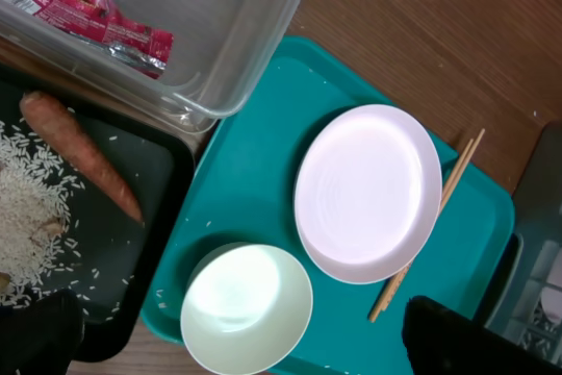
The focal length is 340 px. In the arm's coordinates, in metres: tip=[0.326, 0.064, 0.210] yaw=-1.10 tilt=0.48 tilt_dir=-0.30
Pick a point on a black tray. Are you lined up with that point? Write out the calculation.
Black tray: at (146, 152)
Spot straight below the gripper: (160, 199)
Offset right in the image ≈ -0.011 m
Offset up in the image ≈ 0.040 m
Image right, in the arm's axes = (cos(yaw), sin(yaw)) = (cos(-1.10), sin(-1.10)) = (0.454, -0.891)
Image up, in the arm's axes = (-sin(yaw), cos(yaw)) = (0.891, 0.454)
Move = offset right × image right + offset up × image up = -0.011 × (0.454, -0.891) + 0.040 × (0.891, 0.454) = (0.031, 0.028) m
Goal = tip + move = (0.326, 0.064) + (0.031, 0.028) = (0.357, 0.092) m
Length of the move = √(0.031² + 0.028²) = 0.042 m
Lined up (within 0.02 m)? 0.042 ≥ 0.02, so no
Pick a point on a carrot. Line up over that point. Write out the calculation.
Carrot: at (49, 119)
Spot straight below the gripper: (160, 199)
Offset right in the image ≈ -0.078 m
Offset up in the image ≈ 0.065 m
Image right, in the arm's axes = (cos(yaw), sin(yaw)) = (cos(-1.10), sin(-1.10)) = (0.454, -0.891)
Image up, in the arm's axes = (-sin(yaw), cos(yaw)) = (0.891, 0.454)
Move = offset right × image right + offset up × image up = -0.078 × (0.454, -0.891) + 0.065 × (0.891, 0.454) = (0.023, 0.099) m
Goal = tip + move = (0.326, 0.064) + (0.023, 0.099) = (0.349, 0.163) m
Length of the move = √(0.023² + 0.099²) = 0.102 m
Already lined up (within 0.02 m)? 0.102 ≥ 0.02, so no
